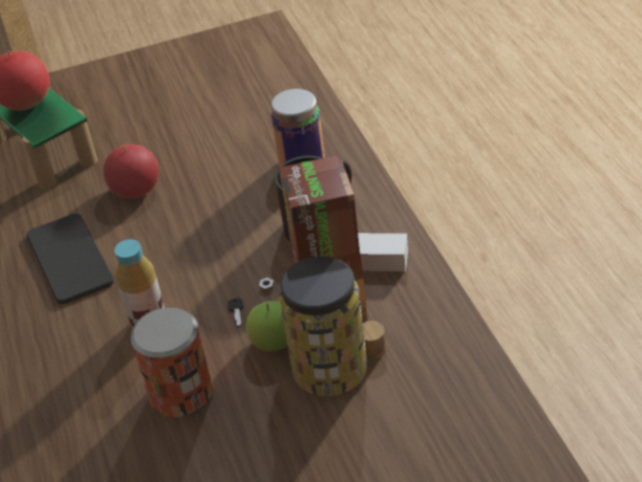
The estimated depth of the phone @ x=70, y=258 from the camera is 1.55 m.
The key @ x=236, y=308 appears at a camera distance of 1.46 m.
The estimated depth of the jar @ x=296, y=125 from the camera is 1.58 m.
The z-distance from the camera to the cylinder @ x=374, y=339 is 1.36 m.
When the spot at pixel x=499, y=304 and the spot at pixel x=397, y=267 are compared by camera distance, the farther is the spot at pixel x=499, y=304.
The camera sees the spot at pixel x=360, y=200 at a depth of 1.59 m.
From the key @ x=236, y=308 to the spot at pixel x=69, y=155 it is 0.43 m.
